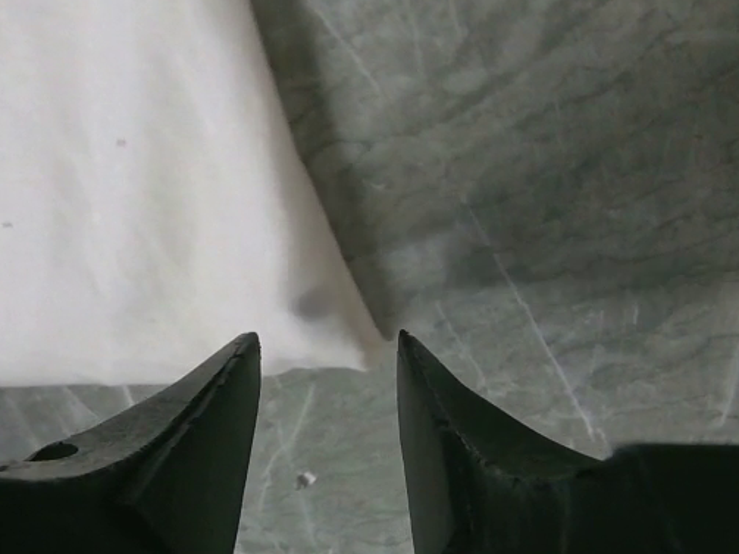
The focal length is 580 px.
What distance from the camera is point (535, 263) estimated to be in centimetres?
15.4

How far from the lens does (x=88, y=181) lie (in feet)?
0.506

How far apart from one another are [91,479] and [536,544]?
0.141ft

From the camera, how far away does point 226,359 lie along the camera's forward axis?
12.4 centimetres

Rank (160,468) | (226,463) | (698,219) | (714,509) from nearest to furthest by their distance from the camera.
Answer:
(714,509)
(160,468)
(226,463)
(698,219)

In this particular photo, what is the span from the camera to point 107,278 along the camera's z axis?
170mm

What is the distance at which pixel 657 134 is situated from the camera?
128 mm

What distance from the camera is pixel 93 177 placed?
153 mm

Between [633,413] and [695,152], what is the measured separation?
79 millimetres

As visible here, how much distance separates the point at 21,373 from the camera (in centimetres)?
21.9

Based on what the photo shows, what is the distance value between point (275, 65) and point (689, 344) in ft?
0.424

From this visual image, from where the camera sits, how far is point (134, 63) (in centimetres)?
13.4

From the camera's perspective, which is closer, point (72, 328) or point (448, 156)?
point (448, 156)

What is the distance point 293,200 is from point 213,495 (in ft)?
0.247

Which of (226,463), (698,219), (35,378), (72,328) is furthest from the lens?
(35,378)

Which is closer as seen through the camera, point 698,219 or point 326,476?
point 698,219

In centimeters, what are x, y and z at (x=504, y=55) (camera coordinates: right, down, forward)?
(3.0, -4.9, 12.8)

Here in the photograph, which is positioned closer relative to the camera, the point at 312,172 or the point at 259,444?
the point at 312,172

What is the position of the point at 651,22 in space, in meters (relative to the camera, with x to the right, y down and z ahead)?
(0.057, -0.051, 0.117)

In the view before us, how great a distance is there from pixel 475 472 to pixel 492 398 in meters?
0.120

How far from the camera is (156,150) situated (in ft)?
0.469

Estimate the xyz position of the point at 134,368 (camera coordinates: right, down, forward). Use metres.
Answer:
(-0.082, 0.032, 0.197)

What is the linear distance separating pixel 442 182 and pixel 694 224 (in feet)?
0.194
